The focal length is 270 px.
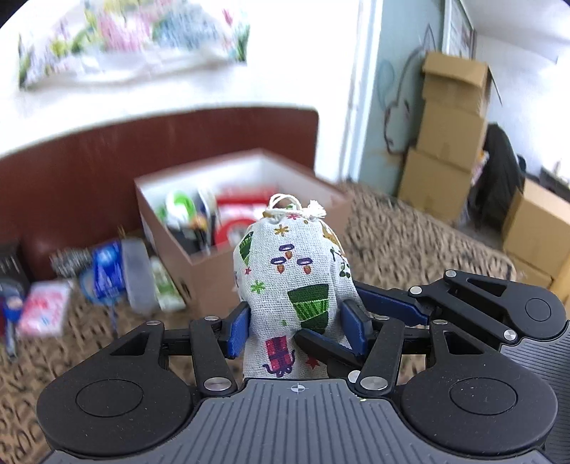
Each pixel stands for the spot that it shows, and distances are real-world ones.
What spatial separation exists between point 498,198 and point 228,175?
82.39 inches

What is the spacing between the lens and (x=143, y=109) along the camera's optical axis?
15.57 inches

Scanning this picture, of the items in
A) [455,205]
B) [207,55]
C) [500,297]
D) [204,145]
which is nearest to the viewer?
[500,297]

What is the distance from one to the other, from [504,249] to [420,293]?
1324mm

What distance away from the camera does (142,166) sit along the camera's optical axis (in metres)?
0.424

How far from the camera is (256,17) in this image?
17.79 inches

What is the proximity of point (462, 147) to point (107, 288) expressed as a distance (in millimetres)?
1425

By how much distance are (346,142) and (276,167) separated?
444mm

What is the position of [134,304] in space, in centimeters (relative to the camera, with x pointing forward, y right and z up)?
(32.1, -22.8, -8.9)

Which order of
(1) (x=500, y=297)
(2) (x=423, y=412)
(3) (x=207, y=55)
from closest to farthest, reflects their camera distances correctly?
(2) (x=423, y=412), (1) (x=500, y=297), (3) (x=207, y=55)

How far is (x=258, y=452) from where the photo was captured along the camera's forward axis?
0.129ft

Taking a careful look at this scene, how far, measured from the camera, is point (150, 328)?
3.29 inches

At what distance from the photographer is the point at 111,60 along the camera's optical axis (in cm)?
28.5

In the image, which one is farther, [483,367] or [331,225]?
[331,225]

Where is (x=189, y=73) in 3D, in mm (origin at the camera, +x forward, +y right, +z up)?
(427, -212, 335)

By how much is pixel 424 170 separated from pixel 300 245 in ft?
4.379

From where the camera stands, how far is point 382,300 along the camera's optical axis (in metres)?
0.176

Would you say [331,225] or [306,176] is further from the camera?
[306,176]

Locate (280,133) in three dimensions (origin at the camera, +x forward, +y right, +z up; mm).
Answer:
(624, -38, 266)

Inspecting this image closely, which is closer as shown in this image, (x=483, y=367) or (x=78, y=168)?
(x=483, y=367)

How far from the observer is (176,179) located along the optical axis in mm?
475

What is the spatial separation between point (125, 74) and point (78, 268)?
0.352 m

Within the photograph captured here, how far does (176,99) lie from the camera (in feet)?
1.434
